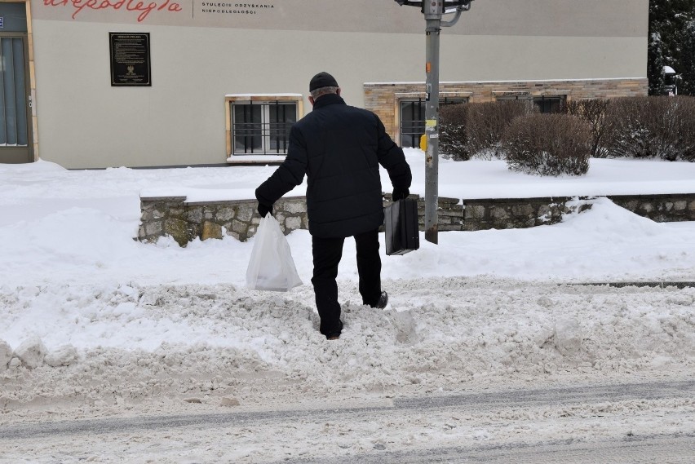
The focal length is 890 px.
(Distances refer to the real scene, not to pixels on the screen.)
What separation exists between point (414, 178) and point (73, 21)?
9292 millimetres

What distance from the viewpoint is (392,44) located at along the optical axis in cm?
1892

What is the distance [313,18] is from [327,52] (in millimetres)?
761

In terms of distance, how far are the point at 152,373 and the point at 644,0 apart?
57.4 feet

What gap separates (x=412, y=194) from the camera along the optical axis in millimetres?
10078

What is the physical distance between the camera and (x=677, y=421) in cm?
454

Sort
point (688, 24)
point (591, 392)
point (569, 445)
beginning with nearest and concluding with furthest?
1. point (569, 445)
2. point (591, 392)
3. point (688, 24)

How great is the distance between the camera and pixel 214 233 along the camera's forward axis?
32.3 ft

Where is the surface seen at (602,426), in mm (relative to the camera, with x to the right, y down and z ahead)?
(1286, 984, 4477)

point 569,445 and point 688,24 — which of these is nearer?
point 569,445

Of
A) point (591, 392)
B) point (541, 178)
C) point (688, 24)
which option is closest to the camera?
point (591, 392)

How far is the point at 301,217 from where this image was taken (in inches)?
393

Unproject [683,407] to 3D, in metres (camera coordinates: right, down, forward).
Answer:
(1.81, 0.94, 4.77)

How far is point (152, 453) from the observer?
13.8 feet

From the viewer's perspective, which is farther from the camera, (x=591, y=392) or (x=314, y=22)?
(x=314, y=22)

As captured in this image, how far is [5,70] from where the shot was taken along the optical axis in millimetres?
18188

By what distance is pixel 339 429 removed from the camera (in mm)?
4523

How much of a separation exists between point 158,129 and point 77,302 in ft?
41.2

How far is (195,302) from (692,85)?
2723 centimetres

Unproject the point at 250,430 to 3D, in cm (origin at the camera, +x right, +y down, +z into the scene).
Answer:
(-50, 102, 455)

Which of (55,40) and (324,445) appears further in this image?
(55,40)

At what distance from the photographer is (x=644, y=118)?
13547 mm

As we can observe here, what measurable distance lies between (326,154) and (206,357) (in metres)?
1.51
